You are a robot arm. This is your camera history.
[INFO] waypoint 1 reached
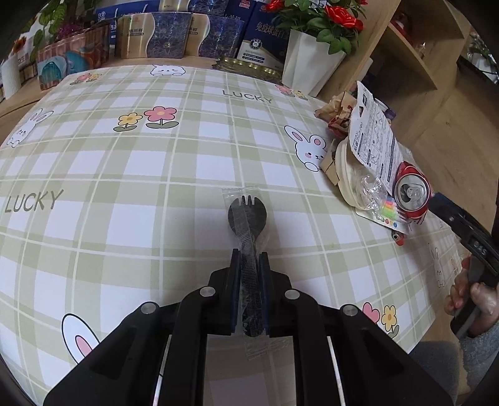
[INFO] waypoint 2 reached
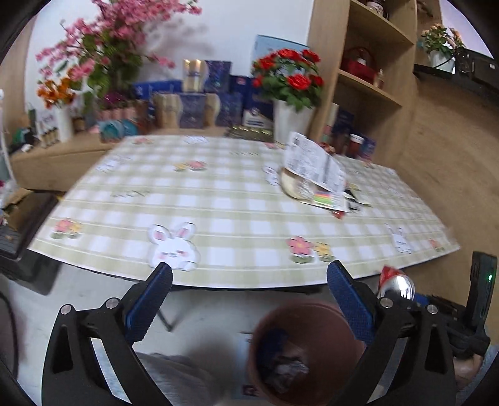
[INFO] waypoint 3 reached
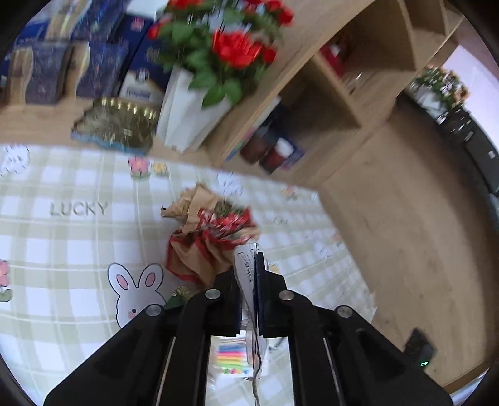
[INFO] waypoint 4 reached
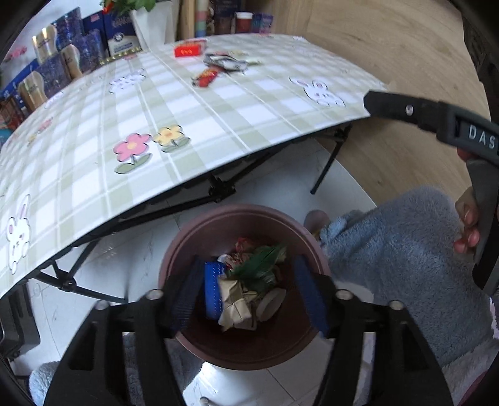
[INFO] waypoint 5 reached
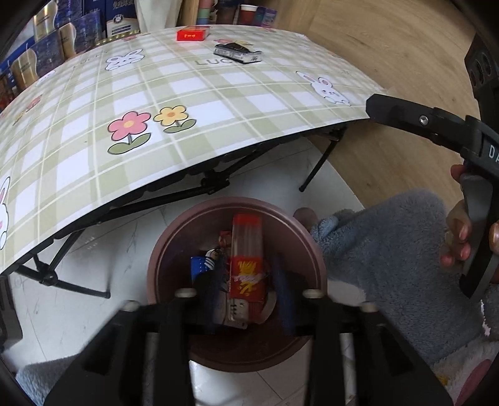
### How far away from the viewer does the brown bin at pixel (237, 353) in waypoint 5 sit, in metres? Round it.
0.23 m

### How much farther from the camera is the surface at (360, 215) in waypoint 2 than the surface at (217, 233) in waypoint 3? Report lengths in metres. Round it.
0.17 m

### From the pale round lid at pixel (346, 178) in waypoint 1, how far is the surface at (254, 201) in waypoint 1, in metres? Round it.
0.11 m

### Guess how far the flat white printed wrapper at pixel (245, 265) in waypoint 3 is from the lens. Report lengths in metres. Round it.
0.10 m

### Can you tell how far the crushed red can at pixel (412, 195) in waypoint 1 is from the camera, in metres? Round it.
0.18 m

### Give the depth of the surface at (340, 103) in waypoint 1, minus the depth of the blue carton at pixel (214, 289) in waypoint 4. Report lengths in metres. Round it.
-0.07 m

